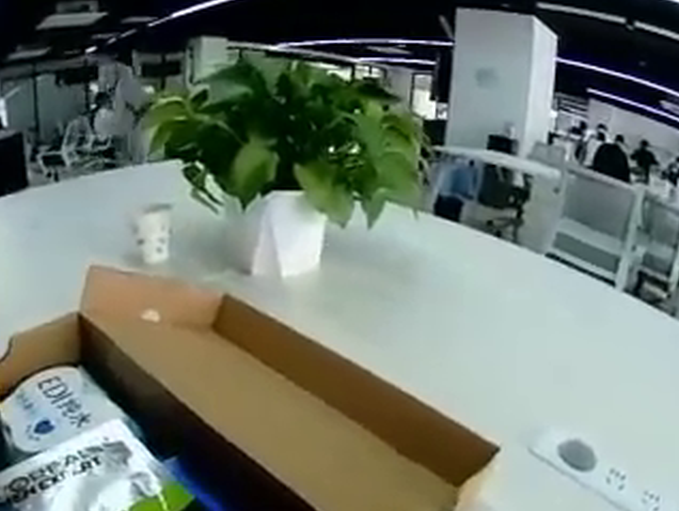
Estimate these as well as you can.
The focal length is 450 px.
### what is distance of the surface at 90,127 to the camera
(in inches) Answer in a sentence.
Along the camera's viewing axis, the surface at 90,127 is 197.0 inches out.

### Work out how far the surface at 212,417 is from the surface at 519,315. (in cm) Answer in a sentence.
The Euclidean distance from the surface at 212,417 to the surface at 519,315 measures 49.9 centimeters.

